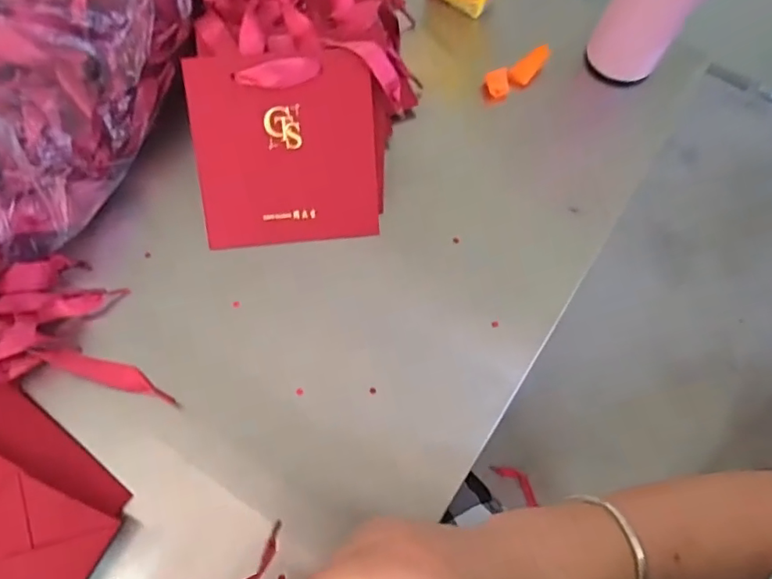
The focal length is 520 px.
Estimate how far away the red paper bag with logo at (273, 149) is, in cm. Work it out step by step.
Edge pixels: (189, 129), (390, 129)
Actual size ≈ 15.8 cm
Apparent size = 390 − 189 = 201 px
Depth = focal length × actual size / apparent size = 520 × 15.8 / 201 = 40.9 cm
